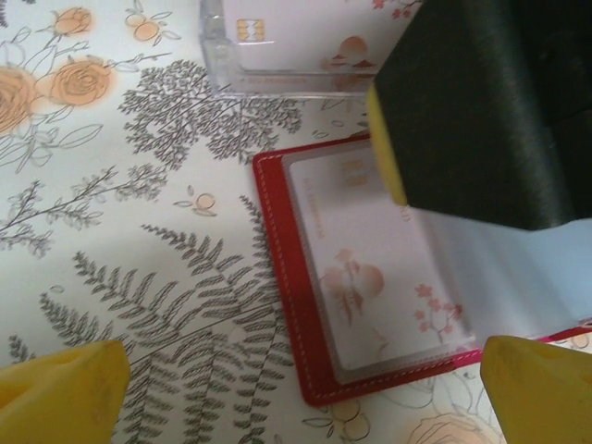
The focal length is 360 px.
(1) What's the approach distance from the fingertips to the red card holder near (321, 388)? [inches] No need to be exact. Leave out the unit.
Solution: 1
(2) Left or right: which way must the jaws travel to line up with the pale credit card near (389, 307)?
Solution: right
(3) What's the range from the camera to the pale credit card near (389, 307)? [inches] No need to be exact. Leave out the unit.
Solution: 6
